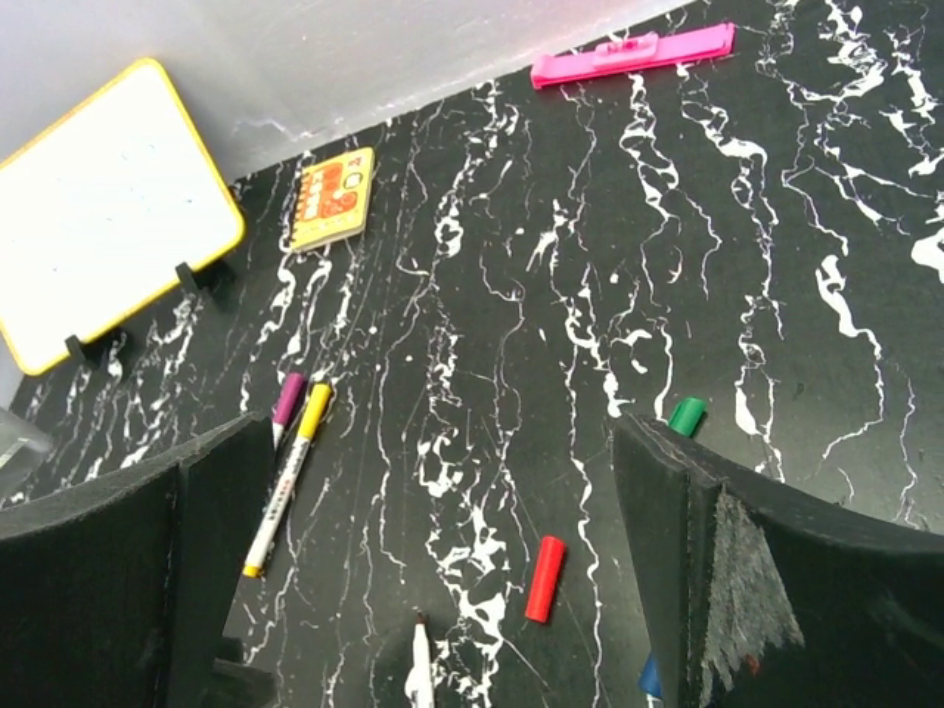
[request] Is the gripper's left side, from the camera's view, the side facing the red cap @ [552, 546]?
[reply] no
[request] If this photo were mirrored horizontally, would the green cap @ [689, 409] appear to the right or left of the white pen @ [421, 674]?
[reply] left
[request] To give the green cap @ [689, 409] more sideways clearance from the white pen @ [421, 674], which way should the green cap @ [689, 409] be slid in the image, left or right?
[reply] right
